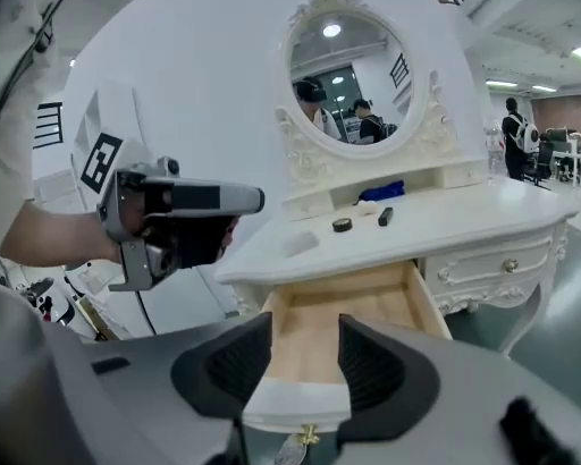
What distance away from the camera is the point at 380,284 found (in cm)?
37.9

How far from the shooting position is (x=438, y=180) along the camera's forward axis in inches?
17.66

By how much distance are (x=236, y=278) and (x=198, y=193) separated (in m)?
0.295

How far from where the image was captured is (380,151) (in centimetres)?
53.1

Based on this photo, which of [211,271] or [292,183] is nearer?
[292,183]

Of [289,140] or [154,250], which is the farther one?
[289,140]

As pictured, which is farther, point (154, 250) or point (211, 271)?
point (211, 271)

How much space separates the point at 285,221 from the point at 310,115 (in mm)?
427

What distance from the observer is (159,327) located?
0.817 metres

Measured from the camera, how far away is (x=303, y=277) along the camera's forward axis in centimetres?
31.9

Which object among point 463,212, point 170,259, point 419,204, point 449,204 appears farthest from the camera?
point 419,204

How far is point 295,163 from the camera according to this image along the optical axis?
0.648 metres

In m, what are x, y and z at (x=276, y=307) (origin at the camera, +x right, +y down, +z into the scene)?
(-0.033, 0.167, 0.363)

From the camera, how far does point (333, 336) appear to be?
11.98 inches

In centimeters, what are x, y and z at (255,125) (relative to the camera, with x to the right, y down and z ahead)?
(-15.2, -45.2, 65.2)

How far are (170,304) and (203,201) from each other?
3.734ft

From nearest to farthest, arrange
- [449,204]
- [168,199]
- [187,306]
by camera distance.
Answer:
[168,199] → [449,204] → [187,306]

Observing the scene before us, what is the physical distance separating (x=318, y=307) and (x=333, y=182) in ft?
1.455

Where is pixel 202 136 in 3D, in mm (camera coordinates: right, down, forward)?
(-439, -469, 738)

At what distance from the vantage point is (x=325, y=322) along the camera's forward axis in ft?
1.124

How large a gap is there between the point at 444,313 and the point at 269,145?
81.6 centimetres

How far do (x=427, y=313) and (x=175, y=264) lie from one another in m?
0.359

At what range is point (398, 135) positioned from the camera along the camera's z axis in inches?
19.45
